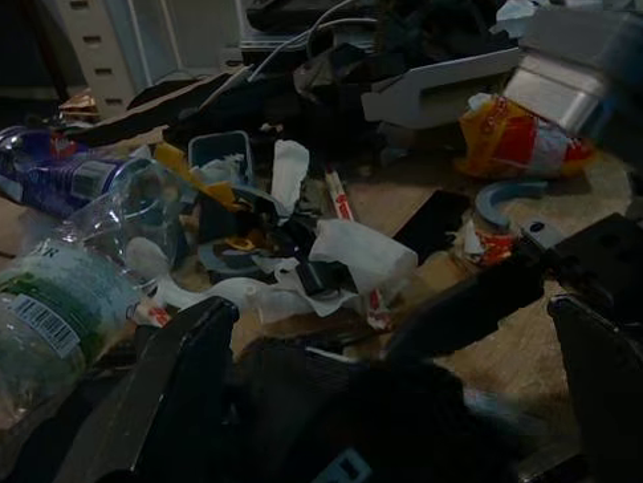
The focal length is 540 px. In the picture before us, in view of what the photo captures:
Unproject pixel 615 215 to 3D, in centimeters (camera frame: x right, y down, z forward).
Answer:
(10.0, -0.9, 17.5)

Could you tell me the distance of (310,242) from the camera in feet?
0.979

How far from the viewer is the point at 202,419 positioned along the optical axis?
0.283 feet

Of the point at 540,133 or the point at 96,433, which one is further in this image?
the point at 540,133

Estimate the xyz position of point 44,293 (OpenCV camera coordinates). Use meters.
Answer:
(-0.108, 0.021, 0.215)

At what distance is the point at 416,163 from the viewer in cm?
41.4

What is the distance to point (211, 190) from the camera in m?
0.320

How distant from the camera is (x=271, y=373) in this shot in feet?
0.559

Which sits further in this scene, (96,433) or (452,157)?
(452,157)

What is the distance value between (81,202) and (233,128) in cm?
13.2

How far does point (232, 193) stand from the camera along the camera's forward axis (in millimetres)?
323

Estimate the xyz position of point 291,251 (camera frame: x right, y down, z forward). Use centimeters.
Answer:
(-1.6, 0.5, 29.7)

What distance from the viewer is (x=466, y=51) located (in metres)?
0.413

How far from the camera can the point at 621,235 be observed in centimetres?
16.6

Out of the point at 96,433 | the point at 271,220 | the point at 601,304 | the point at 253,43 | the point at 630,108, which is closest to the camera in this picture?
the point at 96,433

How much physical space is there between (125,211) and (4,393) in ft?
0.434

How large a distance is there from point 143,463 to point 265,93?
37.1 centimetres

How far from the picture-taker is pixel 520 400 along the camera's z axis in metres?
0.222

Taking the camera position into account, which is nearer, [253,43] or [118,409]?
[118,409]

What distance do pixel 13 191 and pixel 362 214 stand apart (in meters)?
0.217

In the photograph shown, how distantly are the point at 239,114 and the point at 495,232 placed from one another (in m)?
0.209

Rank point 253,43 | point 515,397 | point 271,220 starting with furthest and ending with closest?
point 253,43 → point 271,220 → point 515,397

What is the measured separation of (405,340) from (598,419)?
0.119m
